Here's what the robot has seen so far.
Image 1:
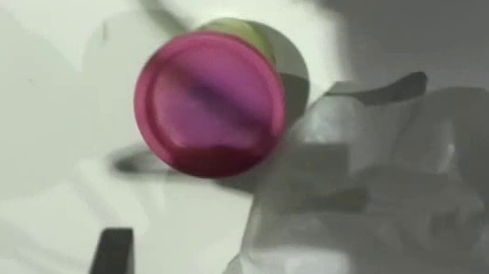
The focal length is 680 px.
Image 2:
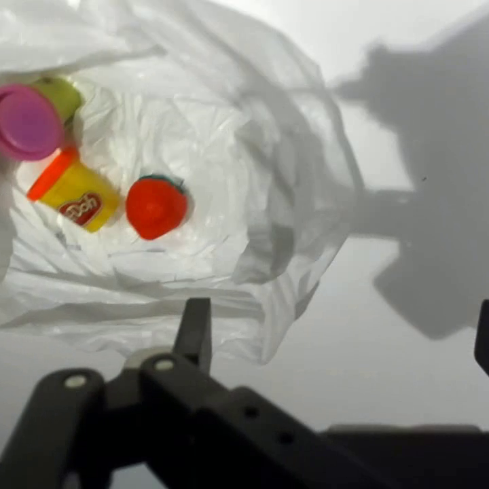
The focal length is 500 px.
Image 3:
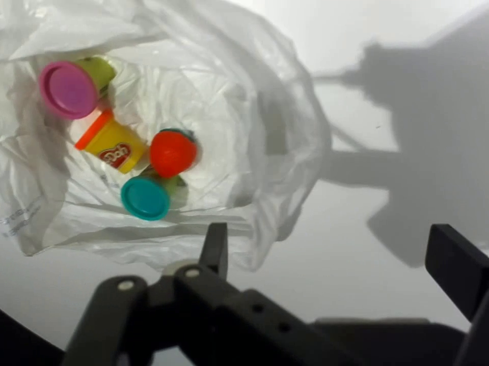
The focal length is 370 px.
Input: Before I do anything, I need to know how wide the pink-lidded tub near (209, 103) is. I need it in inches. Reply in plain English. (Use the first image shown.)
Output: Around 2.0 inches across.
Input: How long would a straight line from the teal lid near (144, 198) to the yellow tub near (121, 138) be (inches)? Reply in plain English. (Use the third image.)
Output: approx 2.5 inches
